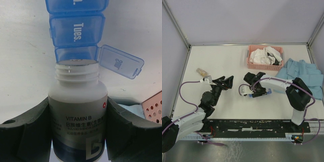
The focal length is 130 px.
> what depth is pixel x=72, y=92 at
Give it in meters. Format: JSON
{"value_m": 0.097}
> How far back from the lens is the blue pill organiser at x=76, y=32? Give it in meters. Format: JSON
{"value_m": 0.097}
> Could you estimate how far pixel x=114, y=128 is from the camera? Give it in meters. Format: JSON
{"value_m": 0.089}
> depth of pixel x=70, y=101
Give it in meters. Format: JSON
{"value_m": 0.095}
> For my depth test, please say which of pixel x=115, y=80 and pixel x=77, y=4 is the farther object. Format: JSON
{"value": "pixel x=115, y=80"}
